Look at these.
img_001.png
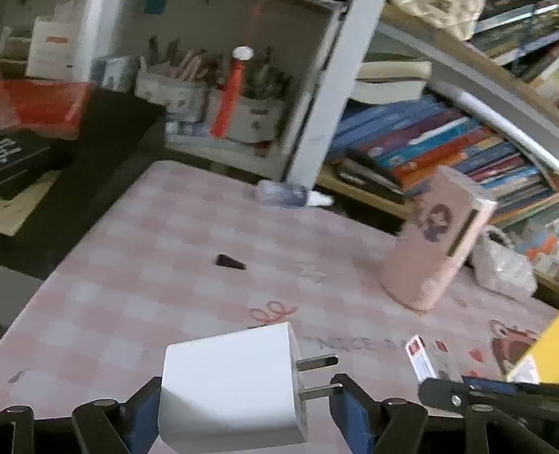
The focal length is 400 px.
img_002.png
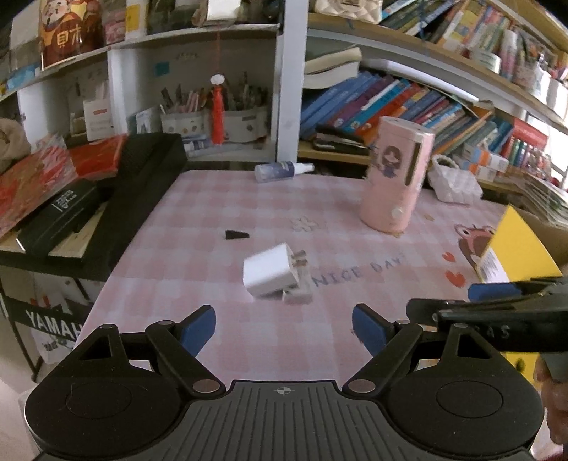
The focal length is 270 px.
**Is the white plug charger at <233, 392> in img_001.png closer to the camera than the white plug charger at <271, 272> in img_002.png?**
Yep.

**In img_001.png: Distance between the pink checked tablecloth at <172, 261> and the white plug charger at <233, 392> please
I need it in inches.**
Approximately 11.3 inches.

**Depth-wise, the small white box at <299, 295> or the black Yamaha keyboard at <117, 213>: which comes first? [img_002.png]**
The small white box.

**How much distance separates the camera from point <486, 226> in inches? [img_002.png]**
Approximately 17.5 inches.

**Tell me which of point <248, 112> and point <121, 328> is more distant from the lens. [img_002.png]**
Point <248, 112>.

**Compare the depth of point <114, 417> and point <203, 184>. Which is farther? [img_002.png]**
Point <203, 184>.

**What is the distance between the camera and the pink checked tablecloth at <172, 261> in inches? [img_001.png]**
Approximately 15.2 inches.

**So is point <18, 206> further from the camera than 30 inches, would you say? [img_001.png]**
Nope.

